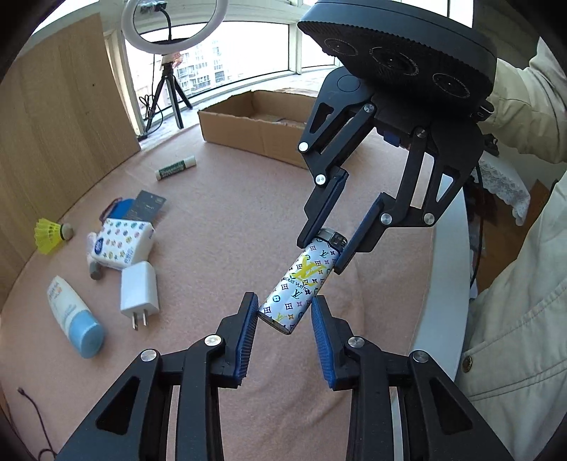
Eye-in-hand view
In a right-to-left scan of the image, is the white plug charger met before or after the midpoint?
=> after
To help someone find the patterned lighter, should I tell them to look right of the white plug charger in the image?
=> yes
